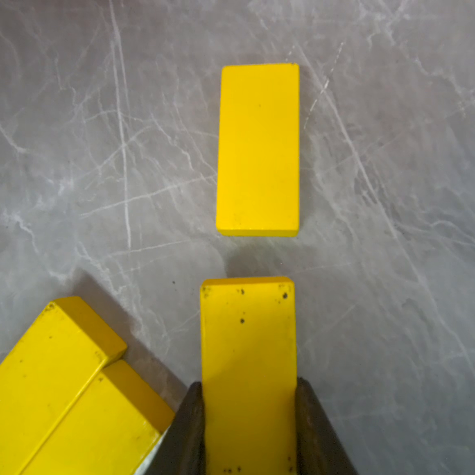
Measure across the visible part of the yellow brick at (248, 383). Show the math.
Physical size ≈ 3.1 cm
Edge pixels: (202, 384), (297, 382)
Size in pixels = √((297 − 202)² + (384 − 382)²) = 95 px
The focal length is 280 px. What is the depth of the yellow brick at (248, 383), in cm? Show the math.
Distance = focal length × physical size / size in pixels = 280 × 3.1 / 95 = 9.1 cm
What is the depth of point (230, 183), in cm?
10.3
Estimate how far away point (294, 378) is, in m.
0.091
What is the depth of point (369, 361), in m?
0.105
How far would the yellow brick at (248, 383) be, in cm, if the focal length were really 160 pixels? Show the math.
Distance = focal length × physical size / size in pixels = 160 × 3.1 / 95 = 5.2 cm
